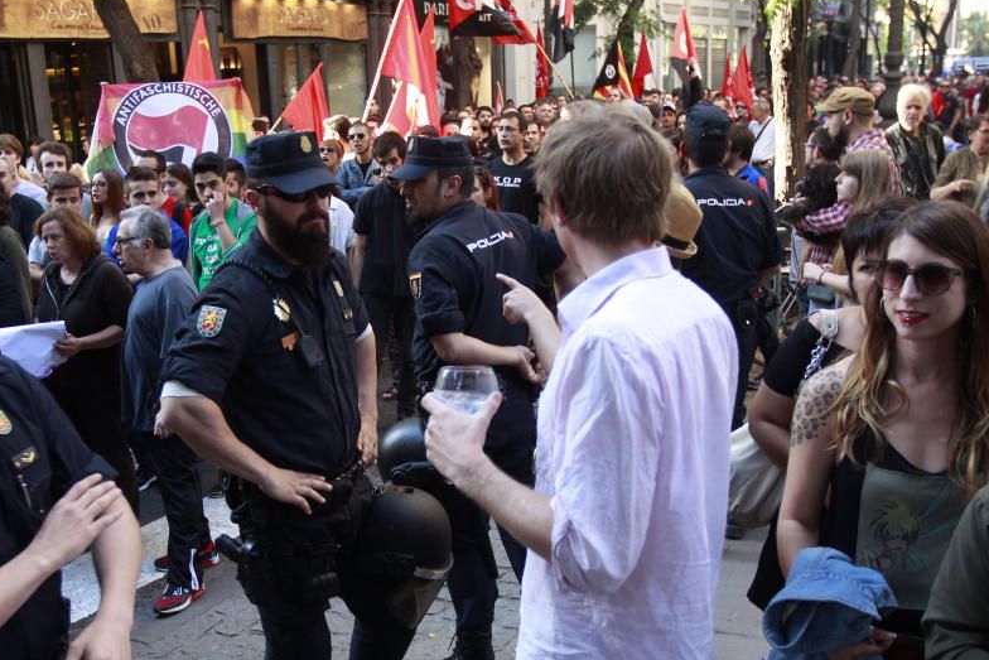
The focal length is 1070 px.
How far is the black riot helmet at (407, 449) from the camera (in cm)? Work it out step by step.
Edge pixels: (396, 421), (407, 474)
Physical size ~ 21.1 cm
Size in pixels = sqrt((407 - 396)**2 + (474 - 421)**2) = 54 px
Distance from the camera = focal length * physical size / size in pixels = 1070 * 21.1 / 54 = 418.1 cm
